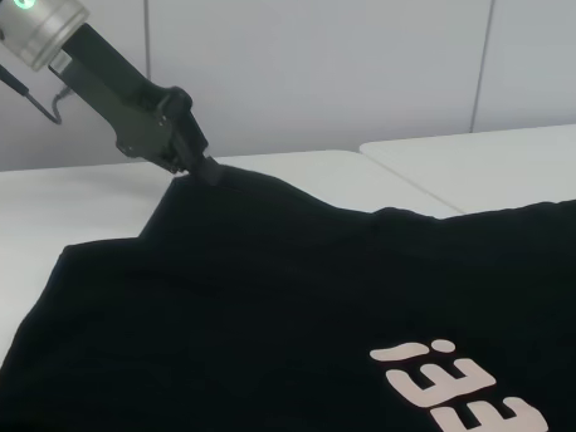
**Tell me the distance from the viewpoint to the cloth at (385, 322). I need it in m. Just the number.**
0.478

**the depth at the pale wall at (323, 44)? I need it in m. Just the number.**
0.852

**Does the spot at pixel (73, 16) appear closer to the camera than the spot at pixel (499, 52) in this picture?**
yes

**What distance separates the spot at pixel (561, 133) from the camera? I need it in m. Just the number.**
0.957

